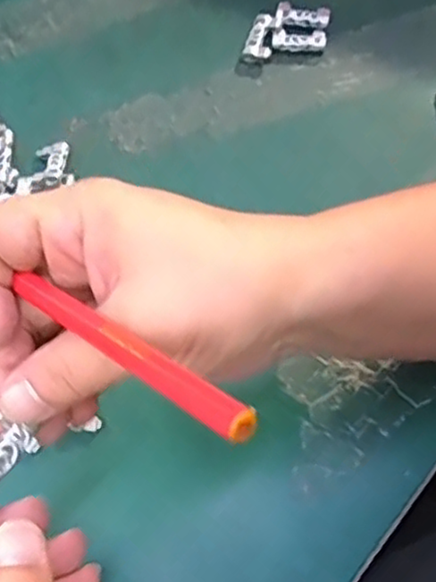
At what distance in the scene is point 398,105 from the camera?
40.0cm

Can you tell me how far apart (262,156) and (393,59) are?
0.327 ft

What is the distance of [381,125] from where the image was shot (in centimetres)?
39.5

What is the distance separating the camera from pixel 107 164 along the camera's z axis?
1.227 ft

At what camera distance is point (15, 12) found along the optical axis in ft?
1.40

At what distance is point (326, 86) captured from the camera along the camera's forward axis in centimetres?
40.3

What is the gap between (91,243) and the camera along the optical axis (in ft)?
0.69

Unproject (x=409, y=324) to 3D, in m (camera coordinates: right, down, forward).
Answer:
(0.065, 0.013, 0.239)

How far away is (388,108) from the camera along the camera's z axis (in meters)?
0.40

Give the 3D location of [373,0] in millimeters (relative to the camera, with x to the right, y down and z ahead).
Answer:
(88, -164, 428)

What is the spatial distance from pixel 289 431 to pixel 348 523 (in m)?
0.05

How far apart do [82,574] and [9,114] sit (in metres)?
0.26

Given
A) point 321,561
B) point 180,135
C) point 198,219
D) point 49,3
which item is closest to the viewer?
point 198,219

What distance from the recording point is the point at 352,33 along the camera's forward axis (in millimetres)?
419

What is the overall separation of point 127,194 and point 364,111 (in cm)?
22.2

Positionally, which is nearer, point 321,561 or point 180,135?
point 321,561

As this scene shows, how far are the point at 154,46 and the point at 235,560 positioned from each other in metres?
0.29

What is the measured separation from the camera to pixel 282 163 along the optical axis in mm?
380

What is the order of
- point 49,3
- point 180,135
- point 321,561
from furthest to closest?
point 49,3 > point 180,135 > point 321,561

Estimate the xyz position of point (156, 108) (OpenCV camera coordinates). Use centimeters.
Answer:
(-3.5, -10.0, 39.6)

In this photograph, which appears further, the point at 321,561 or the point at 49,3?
the point at 49,3

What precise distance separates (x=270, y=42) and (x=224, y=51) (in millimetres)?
26
